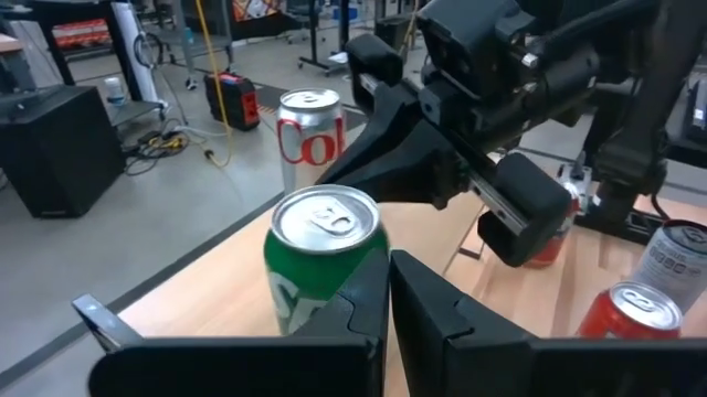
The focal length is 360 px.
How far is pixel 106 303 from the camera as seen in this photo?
4.883 feet

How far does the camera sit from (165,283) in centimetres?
30.2

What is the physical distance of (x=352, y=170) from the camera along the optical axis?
0.22 metres

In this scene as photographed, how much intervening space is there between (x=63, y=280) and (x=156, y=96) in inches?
76.68

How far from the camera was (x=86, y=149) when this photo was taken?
198.8cm

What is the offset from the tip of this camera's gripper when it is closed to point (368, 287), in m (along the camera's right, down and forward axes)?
(-0.008, -0.001, -0.032)

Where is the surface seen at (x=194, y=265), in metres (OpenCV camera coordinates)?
(-0.145, 0.057, 0.320)

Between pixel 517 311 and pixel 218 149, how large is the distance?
256.2 centimetres

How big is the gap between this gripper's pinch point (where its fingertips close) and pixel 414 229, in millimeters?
261

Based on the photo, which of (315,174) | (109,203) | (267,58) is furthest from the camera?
(267,58)

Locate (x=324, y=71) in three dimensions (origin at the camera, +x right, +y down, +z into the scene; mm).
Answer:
(-386, -1557, 4253)

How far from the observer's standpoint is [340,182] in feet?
0.69

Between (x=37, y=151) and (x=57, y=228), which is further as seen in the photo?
(x=57, y=228)

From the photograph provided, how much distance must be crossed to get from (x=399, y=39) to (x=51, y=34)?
3.23 metres

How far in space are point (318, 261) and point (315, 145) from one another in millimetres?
199

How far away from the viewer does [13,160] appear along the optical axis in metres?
1.72

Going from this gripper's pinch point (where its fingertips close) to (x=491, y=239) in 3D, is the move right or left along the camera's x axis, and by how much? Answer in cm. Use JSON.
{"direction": "right", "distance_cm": 7.0}

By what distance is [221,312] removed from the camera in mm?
279

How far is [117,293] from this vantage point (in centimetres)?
153.7

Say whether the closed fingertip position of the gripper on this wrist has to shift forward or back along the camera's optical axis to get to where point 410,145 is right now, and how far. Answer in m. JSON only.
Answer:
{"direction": "forward", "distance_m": 0.099}

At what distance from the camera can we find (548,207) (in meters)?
0.17

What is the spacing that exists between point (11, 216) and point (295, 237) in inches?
102.66

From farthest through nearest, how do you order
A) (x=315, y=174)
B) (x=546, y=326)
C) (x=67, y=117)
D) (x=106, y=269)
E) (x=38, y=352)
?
(x=67, y=117) → (x=106, y=269) → (x=38, y=352) → (x=546, y=326) → (x=315, y=174)

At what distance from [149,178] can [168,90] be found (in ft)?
4.79

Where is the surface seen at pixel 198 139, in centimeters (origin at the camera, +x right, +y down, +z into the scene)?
(-123.2, -48.5, 277.4)

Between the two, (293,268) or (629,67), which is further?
(629,67)
